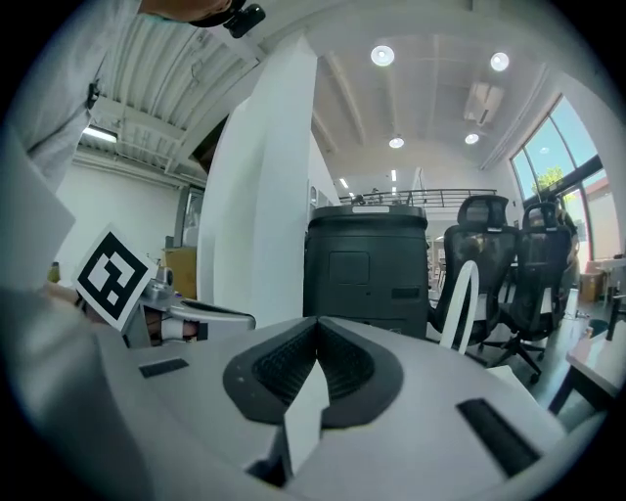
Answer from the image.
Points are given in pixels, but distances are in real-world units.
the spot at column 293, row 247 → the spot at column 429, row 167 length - 6287mm
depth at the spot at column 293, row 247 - 504mm
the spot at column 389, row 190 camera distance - 5405mm
